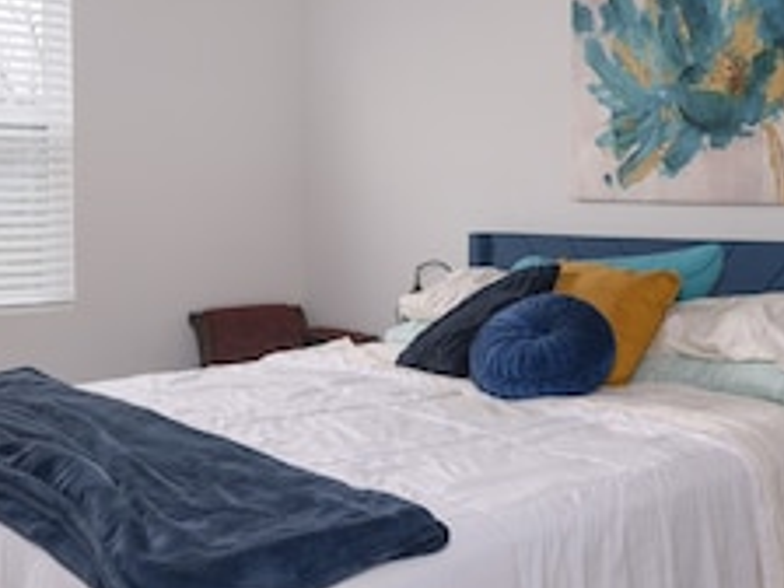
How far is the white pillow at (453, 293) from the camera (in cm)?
392.2
